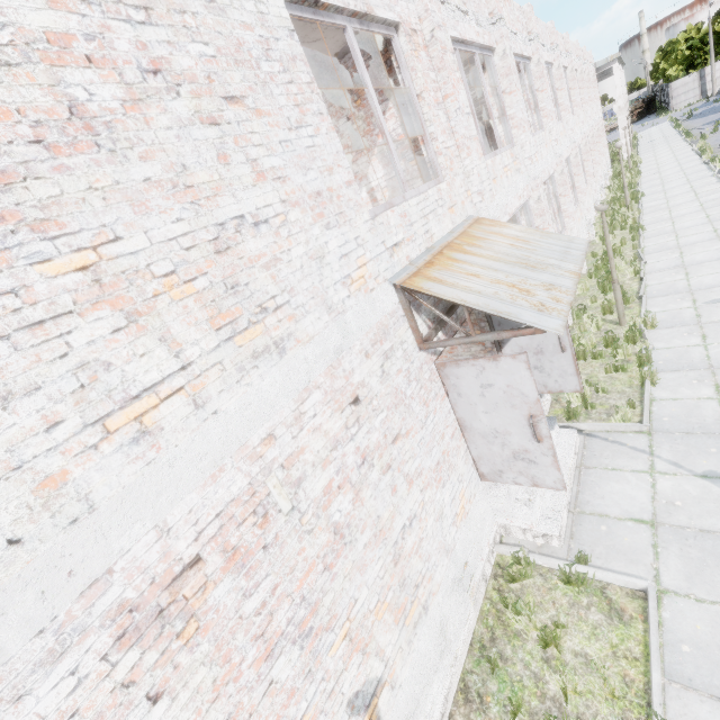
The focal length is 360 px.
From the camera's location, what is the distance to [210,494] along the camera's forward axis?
2.44m

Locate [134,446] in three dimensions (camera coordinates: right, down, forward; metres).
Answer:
(-1.33, 0.51, 2.12)

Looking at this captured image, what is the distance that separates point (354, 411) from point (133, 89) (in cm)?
295

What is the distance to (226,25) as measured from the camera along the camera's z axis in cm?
291

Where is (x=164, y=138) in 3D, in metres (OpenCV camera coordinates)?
(-1.32, -1.50, 2.44)

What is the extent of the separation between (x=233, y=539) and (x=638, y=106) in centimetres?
8705

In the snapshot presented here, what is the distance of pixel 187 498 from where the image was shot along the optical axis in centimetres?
232

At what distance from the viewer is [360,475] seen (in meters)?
3.56

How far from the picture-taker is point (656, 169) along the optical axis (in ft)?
80.9

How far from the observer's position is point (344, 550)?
3305 mm

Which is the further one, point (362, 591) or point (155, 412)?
point (362, 591)

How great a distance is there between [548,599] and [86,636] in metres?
5.35

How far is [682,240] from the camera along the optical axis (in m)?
13.1

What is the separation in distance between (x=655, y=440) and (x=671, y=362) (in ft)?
8.47

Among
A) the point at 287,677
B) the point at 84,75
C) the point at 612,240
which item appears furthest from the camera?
the point at 612,240

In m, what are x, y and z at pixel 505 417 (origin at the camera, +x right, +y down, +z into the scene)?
(1.92, 0.77, 4.75)

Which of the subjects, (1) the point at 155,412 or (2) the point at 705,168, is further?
(2) the point at 705,168

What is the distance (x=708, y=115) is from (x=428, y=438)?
52.5m

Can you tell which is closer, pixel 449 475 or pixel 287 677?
pixel 287 677

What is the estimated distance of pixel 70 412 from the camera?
1918 mm

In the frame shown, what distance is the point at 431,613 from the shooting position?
13.9ft

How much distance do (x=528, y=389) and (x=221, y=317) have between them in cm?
357

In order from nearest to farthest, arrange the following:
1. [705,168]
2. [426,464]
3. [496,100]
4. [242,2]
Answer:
1. [242,2]
2. [426,464]
3. [496,100]
4. [705,168]
